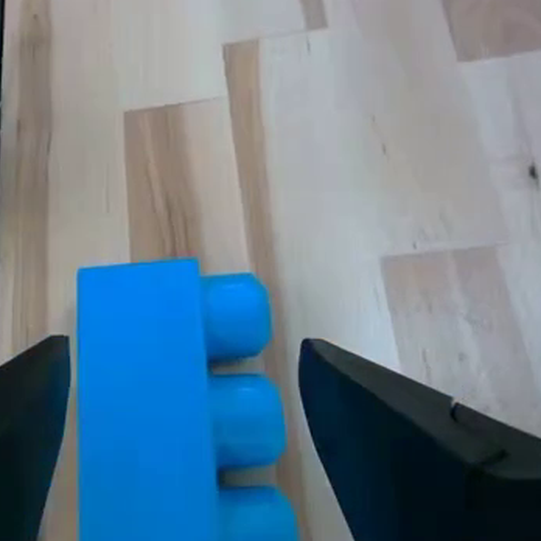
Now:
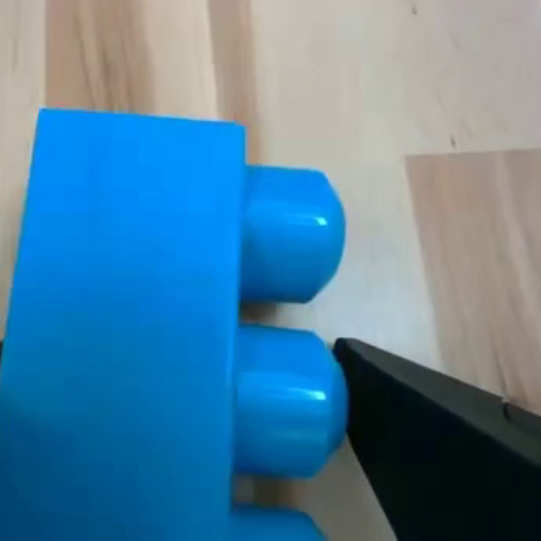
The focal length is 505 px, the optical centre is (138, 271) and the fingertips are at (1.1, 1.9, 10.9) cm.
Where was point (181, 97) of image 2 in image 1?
[220, 224]
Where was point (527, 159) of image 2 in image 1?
[470, 254]
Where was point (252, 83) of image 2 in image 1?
[269, 212]
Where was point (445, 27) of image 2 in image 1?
[408, 163]
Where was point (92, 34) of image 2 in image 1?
[158, 185]
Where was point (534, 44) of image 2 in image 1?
[475, 169]
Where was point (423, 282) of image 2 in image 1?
[395, 345]
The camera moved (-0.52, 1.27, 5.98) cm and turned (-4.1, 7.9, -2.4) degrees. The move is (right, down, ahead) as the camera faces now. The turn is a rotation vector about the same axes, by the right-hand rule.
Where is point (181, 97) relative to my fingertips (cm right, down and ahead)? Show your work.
Match in image 1: (220, 224)
Lens distortion: small
With the camera's turn undone = (220, 224) rotated by (4.1, -7.9, 2.4) degrees = (153, 190)
Shift in y = 190 - 97 = 93 px
Pixels from centre = 190 - 271 = -81 px
Depth = (focal length * move down - pixels from centre * move ahead) / shift = (505 * 1.27 - (-81) * 5.98) / 93 = (641.35 - (-484.38)) / 93 = 1125.73 / 93 = 12.1 cm
Right of the camera = (x - centre x) * depth / focal length = (181 - 138) * 12.1 / 505 = 1.0 cm
Down from the camera = (y - centre y) * depth / focal length = (97 - 271) * 12.1 / 505 = -4.2 cm
From the fingertips = (right, down, depth) - fingertips = (1.0, -4.2, 12.1) - (1.1, 1.9, 10.9) = (-0.1, -6.1, 1.2) cm
Between the fingers? no
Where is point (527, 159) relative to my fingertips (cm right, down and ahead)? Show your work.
Match in image 1: (470, 254)
Lens distortion: small
With the camera's turn undone = (470, 254) rotated by (4.1, -7.9, 2.4) degrees = (380, 232)
Shift in x = 380 - 527 = -147 px
Pixels from centre = 380 - 138 = 242 px
Depth = (focal length * move right - pixels from centre * move ahead) / shift = (505 * (-0.52) - 242 * 5.98) / (-147) = (-262.6 - 1447.16) / (-147) = -1709.76 / (-147) = 11.6 cm
Right of the camera: about 9.1 cm
Down from the camera: about -2.6 cm
From the fingertips = (right, down, depth) - fingertips = (9.1, -2.6, 11.6) - (1.1, 1.9, 10.9) = (8.0, -4.5, 0.7) cm
Between the fingers? no
